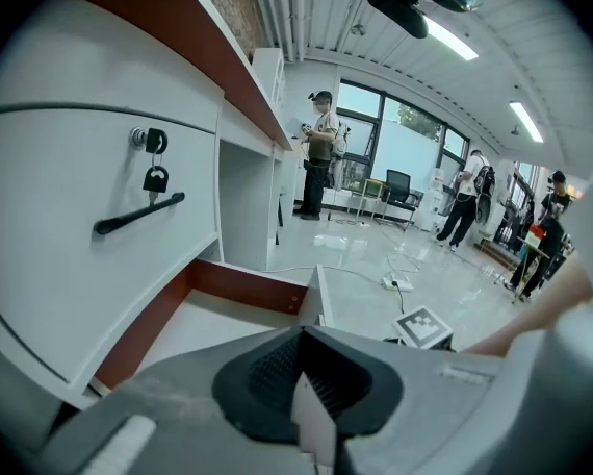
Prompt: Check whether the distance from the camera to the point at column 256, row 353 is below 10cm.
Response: Yes.

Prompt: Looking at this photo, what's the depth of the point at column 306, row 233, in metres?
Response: 1.623m.

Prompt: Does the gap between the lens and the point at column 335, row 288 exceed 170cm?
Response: No.

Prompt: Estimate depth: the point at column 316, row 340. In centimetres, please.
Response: 8.3cm.

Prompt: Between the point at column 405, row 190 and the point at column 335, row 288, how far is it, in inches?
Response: 101.1in.

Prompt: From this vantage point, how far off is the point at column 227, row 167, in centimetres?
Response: 71.3cm.

